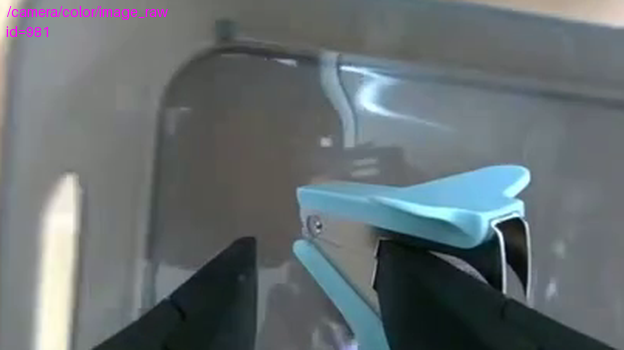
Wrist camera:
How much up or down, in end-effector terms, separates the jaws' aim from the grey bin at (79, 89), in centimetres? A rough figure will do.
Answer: 3 centimeters up
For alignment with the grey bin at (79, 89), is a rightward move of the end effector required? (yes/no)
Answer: No
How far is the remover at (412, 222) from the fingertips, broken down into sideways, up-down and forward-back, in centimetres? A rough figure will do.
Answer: 2 centimeters right / 1 centimeter up / 1 centimeter back
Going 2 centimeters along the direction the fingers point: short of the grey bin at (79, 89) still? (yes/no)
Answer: Yes
